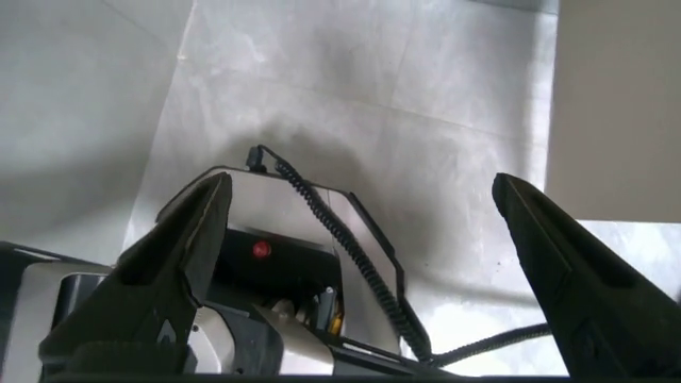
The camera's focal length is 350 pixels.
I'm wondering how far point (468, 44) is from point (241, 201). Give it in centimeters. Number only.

59.5

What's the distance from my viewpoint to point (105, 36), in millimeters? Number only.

691

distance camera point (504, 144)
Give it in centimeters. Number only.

72.8

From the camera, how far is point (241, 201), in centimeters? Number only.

57.4

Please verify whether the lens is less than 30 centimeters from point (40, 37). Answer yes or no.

no

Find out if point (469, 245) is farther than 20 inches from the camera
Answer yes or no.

yes

